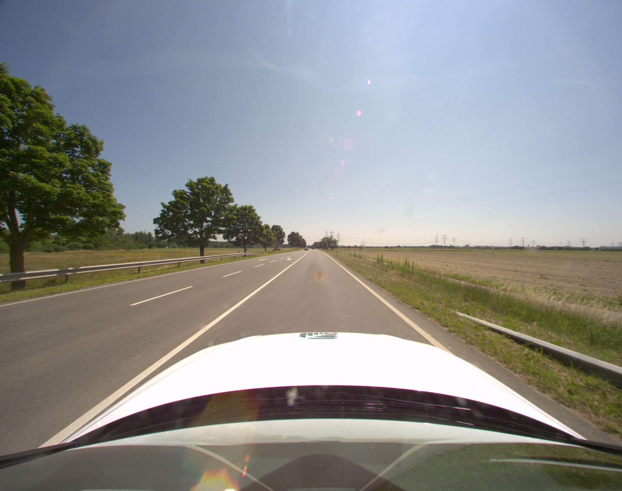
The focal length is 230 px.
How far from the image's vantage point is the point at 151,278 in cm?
1236

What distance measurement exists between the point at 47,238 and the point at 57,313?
9.16 m

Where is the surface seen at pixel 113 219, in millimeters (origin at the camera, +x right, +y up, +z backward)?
(-10684, 1314, -12325)

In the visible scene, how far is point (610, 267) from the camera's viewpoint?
29757mm

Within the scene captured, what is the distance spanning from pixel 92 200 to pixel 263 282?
811 cm

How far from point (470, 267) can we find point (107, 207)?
35.0 metres

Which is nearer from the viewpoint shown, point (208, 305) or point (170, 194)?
point (208, 305)

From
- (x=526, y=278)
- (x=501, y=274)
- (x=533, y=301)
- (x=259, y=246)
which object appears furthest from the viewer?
(x=259, y=246)

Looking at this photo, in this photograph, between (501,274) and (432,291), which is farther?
(501,274)

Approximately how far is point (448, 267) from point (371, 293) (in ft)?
90.9

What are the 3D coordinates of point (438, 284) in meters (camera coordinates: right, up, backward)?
(4.65, -1.53, -8.79)

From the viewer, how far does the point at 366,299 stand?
21.4 ft

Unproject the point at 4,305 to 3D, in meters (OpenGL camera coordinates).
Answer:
(-8.88, -1.73, -6.66)

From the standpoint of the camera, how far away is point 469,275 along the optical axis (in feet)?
70.2

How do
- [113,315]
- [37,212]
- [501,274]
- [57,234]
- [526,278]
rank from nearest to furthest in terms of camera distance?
[113,315], [37,212], [57,234], [526,278], [501,274]

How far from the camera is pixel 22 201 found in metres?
11.1

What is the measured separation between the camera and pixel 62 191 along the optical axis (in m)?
9.27

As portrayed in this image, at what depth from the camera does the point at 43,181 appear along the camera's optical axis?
29.0ft

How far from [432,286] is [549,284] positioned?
14.0m

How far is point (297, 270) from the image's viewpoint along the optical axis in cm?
1486

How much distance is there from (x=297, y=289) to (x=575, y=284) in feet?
65.9

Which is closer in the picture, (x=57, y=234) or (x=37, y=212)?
(x=37, y=212)

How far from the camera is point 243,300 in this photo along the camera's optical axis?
6724 millimetres
